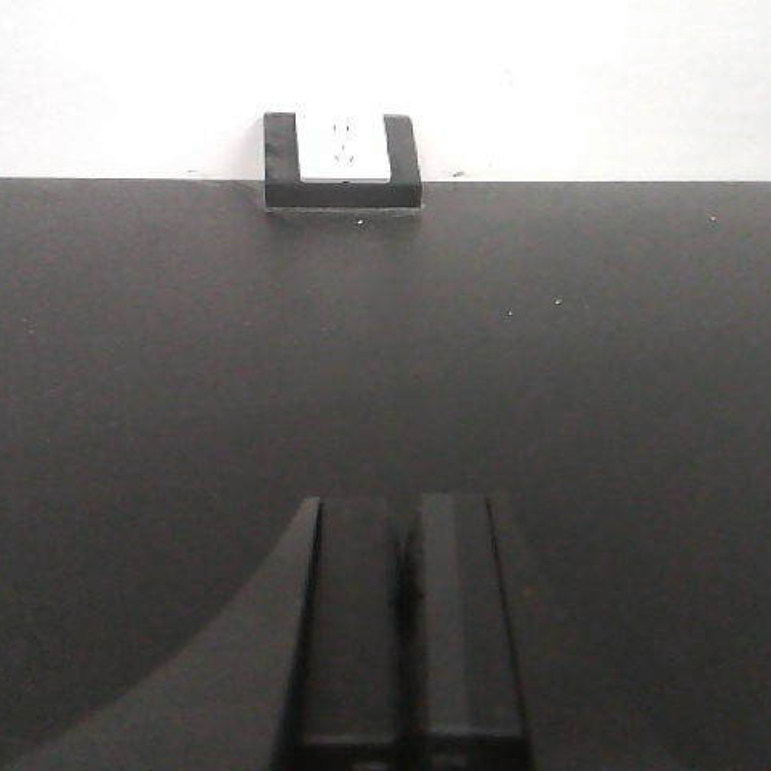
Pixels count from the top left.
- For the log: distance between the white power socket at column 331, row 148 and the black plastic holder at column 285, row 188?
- Straight line: 6 centimeters.
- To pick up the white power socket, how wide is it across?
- Roughly 8 centimeters.
